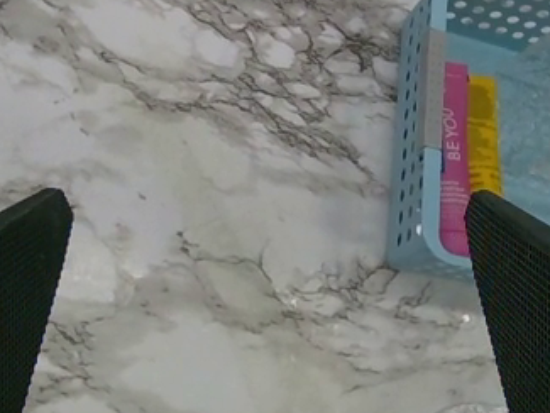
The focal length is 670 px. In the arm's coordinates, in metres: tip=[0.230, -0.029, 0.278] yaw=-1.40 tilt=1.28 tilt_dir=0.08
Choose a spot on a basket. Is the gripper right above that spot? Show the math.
Basket: at (484, 11)
Spot straight below the gripper: (148, 324)
Gap right in the picture ≈ 0.219 m
Gap up in the picture ≈ 0.225 m
Picture right, in the arm's axes = (cos(yaw), sin(yaw)) = (cos(-1.40), sin(-1.40)) = (0.170, -0.985)
Picture up, in the arm's axes = (-sin(yaw), cos(yaw)) = (0.985, 0.170)
Move = gap right × picture right + gap up × picture up = 0.219 × (0.170, -0.985) + 0.225 × (0.985, 0.170) = (0.259, -0.177) m
Goal = tip + move = (0.230, -0.029) + (0.259, -0.177) = (0.489, -0.206) m
Length of the move = √(0.259² + (-0.177)²) = 0.314 m
Lined up (within 0.02 m)? 0.314 ≥ 0.02, so no
